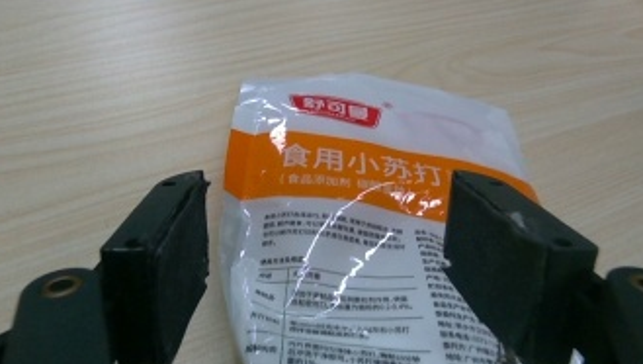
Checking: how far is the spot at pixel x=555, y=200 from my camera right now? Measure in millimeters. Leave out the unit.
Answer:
225
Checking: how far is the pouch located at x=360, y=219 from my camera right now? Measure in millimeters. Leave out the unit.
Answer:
177
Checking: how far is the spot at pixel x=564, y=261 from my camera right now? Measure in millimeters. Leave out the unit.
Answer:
72
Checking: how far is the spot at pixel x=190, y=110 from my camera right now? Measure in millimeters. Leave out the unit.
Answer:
218
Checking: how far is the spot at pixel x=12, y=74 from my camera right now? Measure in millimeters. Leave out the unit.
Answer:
210
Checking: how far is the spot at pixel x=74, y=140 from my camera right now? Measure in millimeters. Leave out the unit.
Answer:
193
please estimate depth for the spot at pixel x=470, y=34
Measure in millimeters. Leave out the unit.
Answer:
317
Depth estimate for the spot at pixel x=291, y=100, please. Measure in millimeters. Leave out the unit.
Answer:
212
